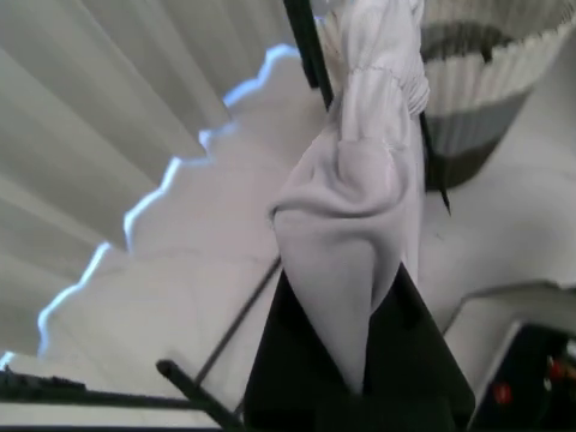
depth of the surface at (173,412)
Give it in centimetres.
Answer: 103.1 cm
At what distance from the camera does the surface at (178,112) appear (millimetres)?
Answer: 1306 mm
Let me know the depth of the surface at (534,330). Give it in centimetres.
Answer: 66.7 cm
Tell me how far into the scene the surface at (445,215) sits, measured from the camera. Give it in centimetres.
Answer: 107.5 cm
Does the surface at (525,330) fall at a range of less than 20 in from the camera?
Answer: no
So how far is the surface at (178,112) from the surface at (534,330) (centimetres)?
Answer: 115.7 cm
